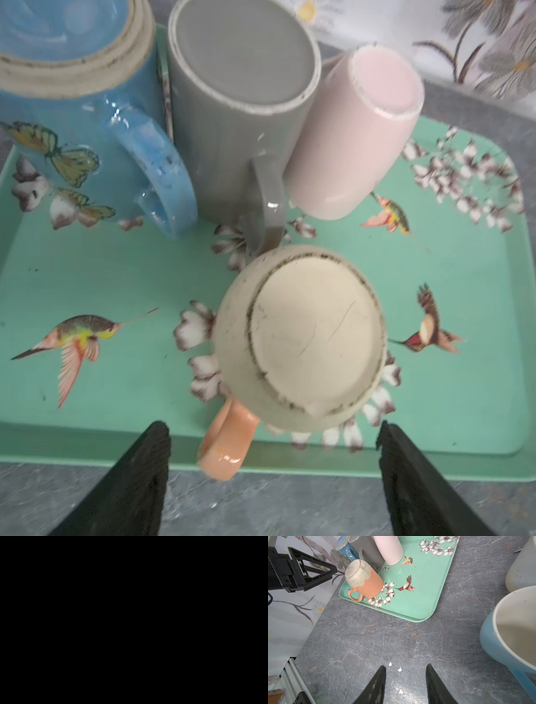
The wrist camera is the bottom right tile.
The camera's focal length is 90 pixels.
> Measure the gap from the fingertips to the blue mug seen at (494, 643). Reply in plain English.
Straight-line range from the fingertips to the blue mug seen at (494, 643): 10.7 cm.
